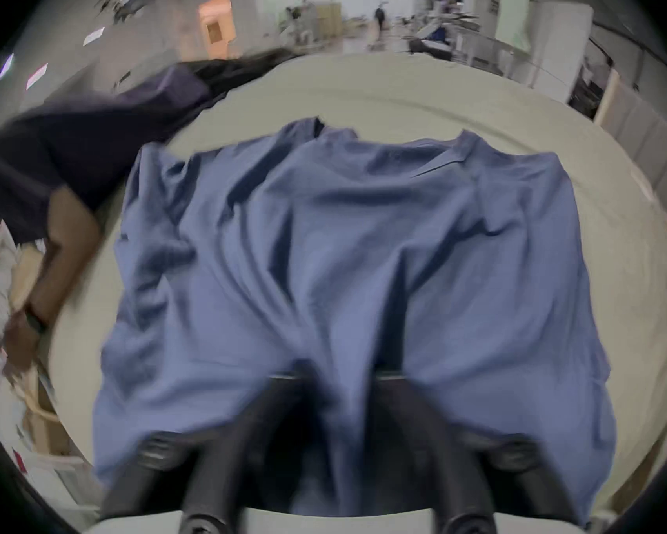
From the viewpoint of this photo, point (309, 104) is 244 millimetres away.
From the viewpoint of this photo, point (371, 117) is 213 millimetres away.
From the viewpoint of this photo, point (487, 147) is 161 millimetres away.
